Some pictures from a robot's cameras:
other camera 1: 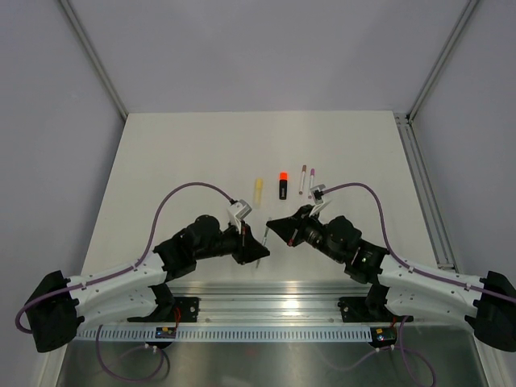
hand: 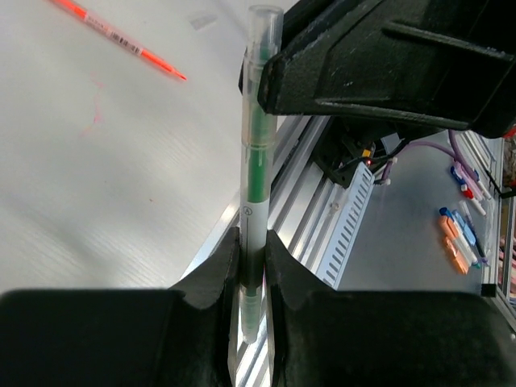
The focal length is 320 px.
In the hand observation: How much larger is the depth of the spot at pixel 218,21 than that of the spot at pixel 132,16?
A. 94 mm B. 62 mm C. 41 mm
B

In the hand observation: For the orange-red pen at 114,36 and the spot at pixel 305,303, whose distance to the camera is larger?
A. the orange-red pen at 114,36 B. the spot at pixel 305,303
A

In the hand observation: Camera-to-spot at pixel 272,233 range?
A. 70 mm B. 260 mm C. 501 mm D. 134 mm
D

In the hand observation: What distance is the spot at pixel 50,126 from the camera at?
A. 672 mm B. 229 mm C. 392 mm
B

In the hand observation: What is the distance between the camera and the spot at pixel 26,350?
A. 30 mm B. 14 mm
A

